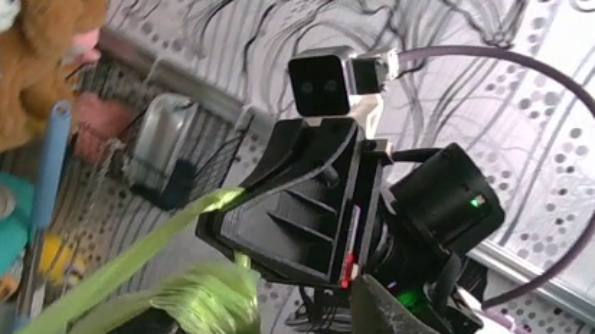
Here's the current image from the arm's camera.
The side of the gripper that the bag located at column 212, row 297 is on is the left.
